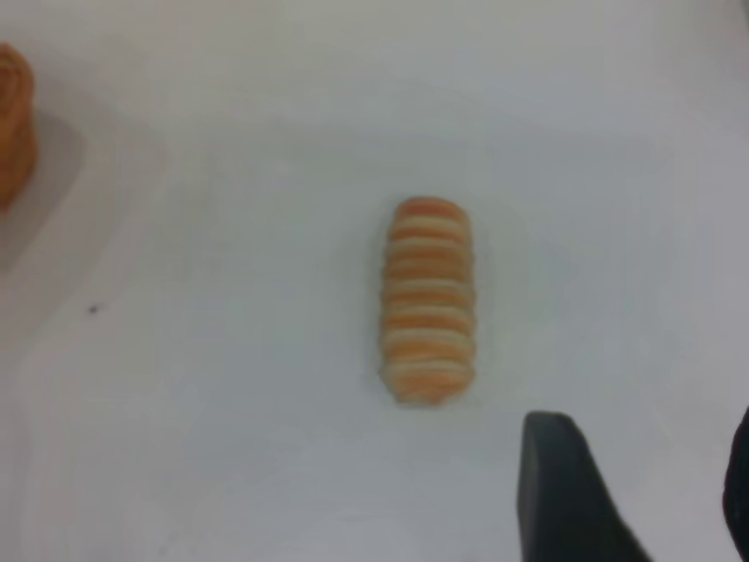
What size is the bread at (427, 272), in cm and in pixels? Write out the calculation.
Real span ~ 14.4 cm
Opposite edges: (427, 197), (427, 404)
Span in the image = 404 - 197 = 207 px
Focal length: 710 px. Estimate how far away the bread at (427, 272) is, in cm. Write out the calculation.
Depth = focal length * real span / span in the image = 710 * 14.4 / 207 = 49.4 cm
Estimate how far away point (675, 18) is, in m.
0.613
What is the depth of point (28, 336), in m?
0.490
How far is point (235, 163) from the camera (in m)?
0.550
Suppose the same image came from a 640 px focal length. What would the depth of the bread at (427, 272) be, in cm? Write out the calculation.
Depth = focal length * real span / span in the image = 640 * 14.4 / 207 = 44.5 cm
